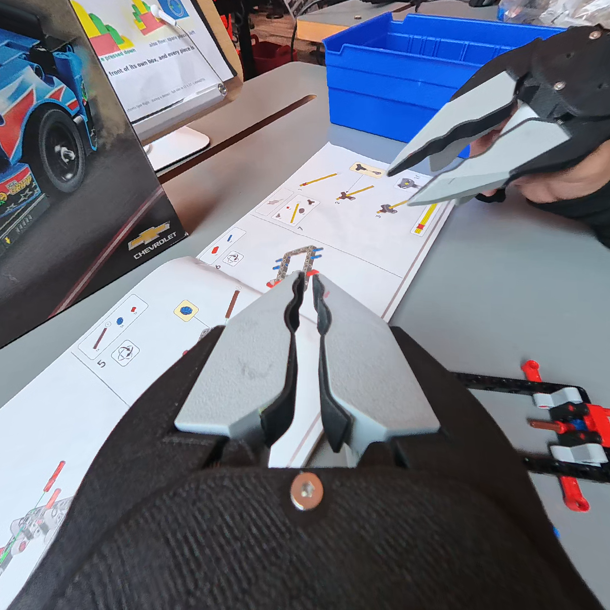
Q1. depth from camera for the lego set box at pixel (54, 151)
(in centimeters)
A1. 18.7 cm

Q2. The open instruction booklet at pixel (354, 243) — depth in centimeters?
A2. 27.7 cm

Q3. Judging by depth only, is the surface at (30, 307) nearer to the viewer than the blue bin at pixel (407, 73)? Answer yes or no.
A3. Yes

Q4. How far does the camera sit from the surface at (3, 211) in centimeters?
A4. 18.6 cm

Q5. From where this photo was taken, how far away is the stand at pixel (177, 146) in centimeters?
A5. 40.9 cm

